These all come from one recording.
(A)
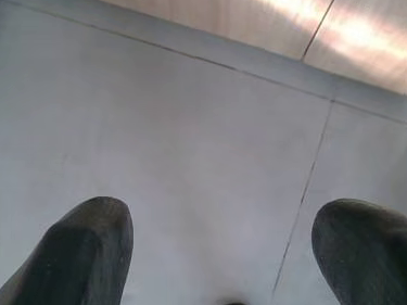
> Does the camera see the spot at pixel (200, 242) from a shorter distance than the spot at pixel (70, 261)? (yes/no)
No
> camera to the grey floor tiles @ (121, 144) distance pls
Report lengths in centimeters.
69.3 cm
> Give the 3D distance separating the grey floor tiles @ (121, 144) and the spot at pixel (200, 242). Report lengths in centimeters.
19.7 cm
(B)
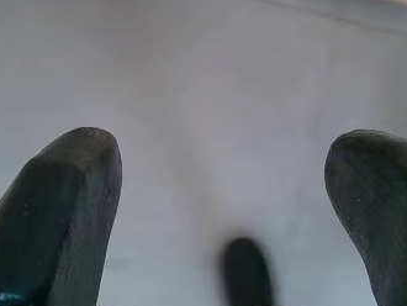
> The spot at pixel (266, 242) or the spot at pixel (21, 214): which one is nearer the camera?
The spot at pixel (21, 214)
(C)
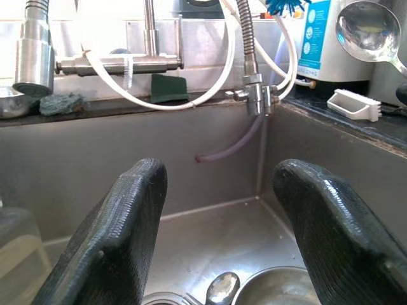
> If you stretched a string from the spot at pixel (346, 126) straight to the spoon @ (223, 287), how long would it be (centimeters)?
27.2 cm
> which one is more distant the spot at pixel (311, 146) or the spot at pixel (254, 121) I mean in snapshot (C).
The spot at pixel (254, 121)
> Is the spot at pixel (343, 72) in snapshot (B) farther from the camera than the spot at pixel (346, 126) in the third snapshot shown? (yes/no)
Yes
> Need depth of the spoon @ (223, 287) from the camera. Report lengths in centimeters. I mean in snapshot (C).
35.9 cm
